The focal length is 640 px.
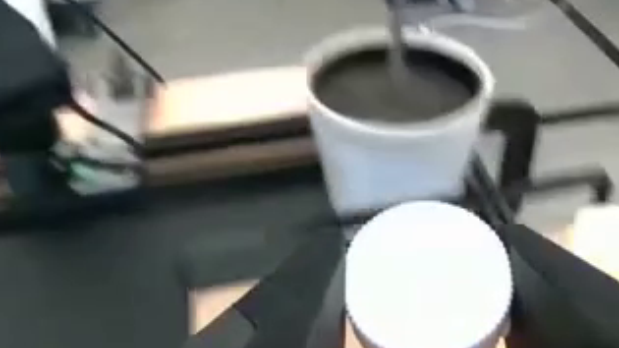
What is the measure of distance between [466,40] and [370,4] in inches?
18.71

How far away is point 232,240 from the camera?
0.52 meters

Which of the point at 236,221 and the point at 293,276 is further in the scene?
the point at 236,221

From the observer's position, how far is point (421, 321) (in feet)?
0.30

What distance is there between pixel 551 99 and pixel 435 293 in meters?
2.13

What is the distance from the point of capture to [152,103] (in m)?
0.67

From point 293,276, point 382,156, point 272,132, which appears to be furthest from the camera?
point 272,132

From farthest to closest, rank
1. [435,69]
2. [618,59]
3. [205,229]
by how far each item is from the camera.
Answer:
[618,59] > [205,229] > [435,69]

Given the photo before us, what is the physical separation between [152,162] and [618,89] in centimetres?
193.4

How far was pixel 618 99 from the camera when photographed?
2.03 metres

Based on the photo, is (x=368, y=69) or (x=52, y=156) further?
(x=52, y=156)

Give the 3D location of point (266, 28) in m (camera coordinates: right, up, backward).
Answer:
(-0.168, 0.579, -2.523)

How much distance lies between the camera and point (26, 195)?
549 mm

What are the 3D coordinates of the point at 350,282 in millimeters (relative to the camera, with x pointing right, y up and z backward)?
(6, -16, -98)

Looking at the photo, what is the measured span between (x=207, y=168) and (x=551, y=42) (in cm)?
210.1

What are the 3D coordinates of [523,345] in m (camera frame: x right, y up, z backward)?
(0.030, -0.024, -0.088)

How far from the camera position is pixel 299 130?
60.2 centimetres

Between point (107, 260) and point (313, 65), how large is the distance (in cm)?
22.5

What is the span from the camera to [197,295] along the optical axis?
0.974 feet

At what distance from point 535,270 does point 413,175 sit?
33.7 centimetres

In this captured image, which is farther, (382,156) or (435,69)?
(435,69)

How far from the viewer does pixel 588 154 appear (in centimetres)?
184.6

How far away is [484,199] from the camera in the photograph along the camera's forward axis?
467 mm
